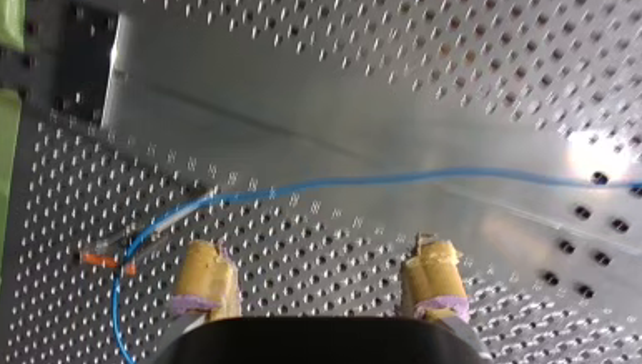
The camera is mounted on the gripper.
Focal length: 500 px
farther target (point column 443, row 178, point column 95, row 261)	point column 443, row 178
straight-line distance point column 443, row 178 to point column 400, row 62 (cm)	10
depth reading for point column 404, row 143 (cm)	42
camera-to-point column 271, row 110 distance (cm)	43
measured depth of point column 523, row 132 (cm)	40
